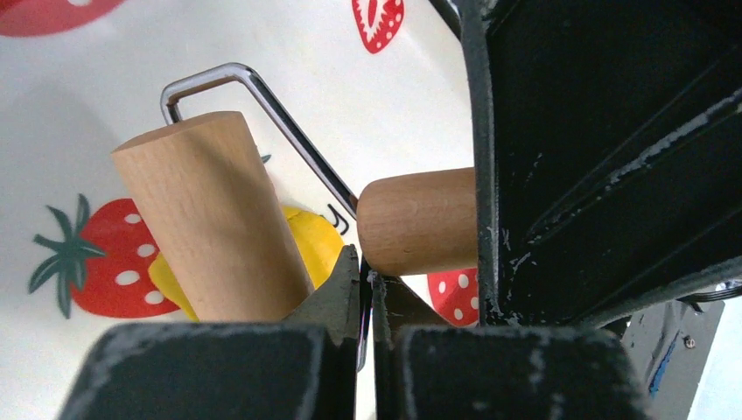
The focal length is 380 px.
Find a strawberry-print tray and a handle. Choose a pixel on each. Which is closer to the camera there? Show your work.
Strawberry-print tray: pixel (356, 60), depth ~ 19.3 cm
Handle: pixel (418, 206), depth ~ 10.0 cm
Compare the depths: 10.0 < 19.3
Answer: handle
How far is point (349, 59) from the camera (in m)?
0.191
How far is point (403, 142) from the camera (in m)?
0.205
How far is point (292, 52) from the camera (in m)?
0.178
